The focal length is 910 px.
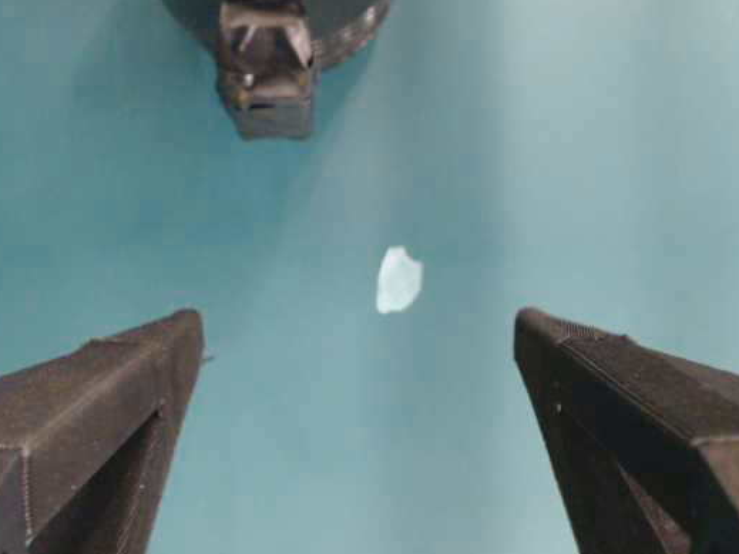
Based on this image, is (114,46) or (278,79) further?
(114,46)

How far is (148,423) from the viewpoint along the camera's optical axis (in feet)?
0.459

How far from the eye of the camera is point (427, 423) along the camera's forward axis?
0.245 metres

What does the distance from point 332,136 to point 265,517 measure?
0.347 ft

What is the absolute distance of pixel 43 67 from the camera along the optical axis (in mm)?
253

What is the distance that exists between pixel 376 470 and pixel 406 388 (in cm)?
2.4

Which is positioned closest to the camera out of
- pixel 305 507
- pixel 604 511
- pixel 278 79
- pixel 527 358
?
pixel 604 511

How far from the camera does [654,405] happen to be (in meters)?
0.109

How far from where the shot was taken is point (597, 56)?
257 millimetres

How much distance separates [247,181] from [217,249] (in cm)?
2.1

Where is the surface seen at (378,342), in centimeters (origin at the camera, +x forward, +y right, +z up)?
(24.7, 0.2, -1.8)

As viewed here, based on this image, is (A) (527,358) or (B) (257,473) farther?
(B) (257,473)

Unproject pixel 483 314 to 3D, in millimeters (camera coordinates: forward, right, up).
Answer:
(249, 31, -10)

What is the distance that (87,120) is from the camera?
0.252 metres

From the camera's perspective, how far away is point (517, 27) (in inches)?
10.13

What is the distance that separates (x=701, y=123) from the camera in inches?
10.06

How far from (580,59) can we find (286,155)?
87mm

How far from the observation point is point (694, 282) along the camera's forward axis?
0.823 ft

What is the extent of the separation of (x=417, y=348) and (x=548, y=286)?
40 mm

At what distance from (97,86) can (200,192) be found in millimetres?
42

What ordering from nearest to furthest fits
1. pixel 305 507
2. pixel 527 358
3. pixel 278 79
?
pixel 527 358
pixel 278 79
pixel 305 507

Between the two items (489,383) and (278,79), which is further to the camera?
(489,383)

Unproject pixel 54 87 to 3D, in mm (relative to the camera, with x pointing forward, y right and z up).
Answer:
(253, -88, 53)
